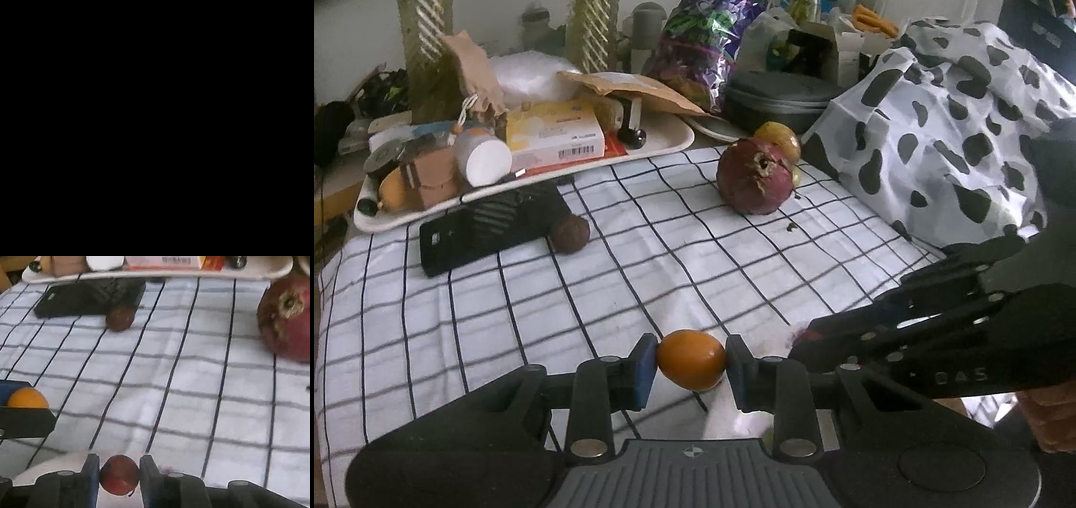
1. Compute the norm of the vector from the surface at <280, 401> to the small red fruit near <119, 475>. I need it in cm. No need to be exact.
17 centimetres
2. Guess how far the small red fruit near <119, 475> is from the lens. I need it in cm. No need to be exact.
12 centimetres
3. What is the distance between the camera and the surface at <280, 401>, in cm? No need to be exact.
24 centimetres
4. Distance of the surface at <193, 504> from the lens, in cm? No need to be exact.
8 centimetres
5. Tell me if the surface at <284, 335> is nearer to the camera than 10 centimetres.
Nope
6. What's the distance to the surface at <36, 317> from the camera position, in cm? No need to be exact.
38 centimetres
